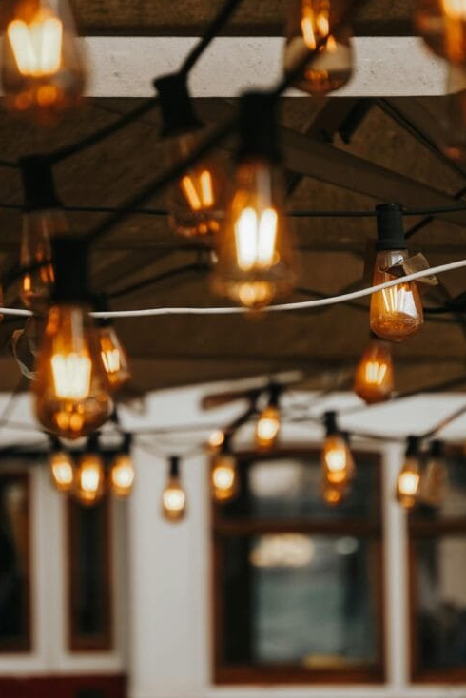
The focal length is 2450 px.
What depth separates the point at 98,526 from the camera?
20.3 metres

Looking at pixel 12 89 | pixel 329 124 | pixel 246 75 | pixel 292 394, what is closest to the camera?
pixel 12 89

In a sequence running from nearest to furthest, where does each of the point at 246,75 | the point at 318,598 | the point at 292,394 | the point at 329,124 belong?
the point at 246,75 → the point at 329,124 → the point at 292,394 → the point at 318,598

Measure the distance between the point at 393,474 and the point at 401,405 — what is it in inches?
21.8

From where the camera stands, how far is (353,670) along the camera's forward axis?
19587mm

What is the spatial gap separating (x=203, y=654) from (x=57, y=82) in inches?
654

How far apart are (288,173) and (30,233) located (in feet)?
11.5

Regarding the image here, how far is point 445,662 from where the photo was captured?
770 inches

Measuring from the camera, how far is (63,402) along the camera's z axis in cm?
386

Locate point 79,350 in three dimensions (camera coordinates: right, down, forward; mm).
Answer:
(-234, 2, 3723)

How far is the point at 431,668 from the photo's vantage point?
19.5 metres

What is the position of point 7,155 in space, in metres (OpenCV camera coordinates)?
(-0.79, -0.67, 8.49)

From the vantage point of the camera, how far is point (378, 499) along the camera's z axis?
776 inches

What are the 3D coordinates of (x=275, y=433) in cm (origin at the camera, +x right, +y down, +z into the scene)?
(22, 44, 1291)

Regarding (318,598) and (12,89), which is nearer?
(12,89)

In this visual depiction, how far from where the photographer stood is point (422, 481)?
12760 mm

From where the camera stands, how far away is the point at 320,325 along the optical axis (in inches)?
491

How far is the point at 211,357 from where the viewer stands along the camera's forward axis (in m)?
12.4

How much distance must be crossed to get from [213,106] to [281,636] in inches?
516

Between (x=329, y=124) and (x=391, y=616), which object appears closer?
(x=329, y=124)

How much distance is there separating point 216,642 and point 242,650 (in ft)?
0.83

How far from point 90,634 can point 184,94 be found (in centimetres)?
1639

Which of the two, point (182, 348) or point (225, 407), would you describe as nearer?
point (182, 348)
